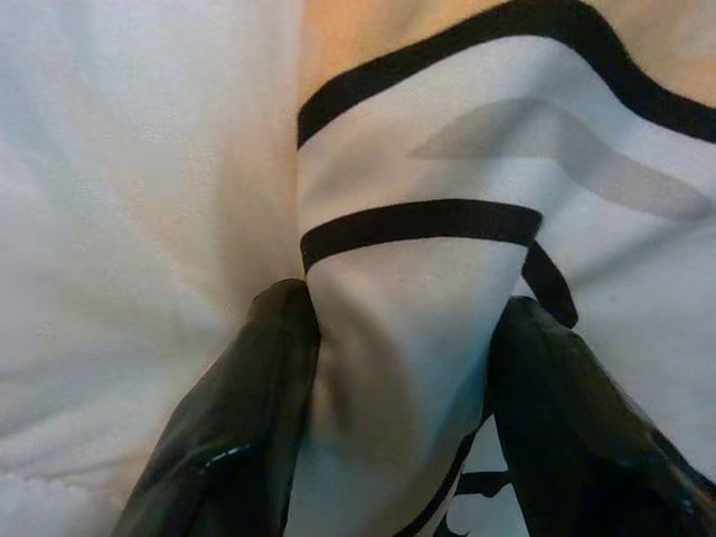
Tell me if point [676, 223] is nearer to the camera than 49 millimetres. Answer yes or no.
no
Tell me how far into the scene point [309, 88] sits, measured from the camera. (in millimeters) Just the number.
79
Give the depth of point [45, 151] relative to the camera. (in millimeters) Just the number.
86
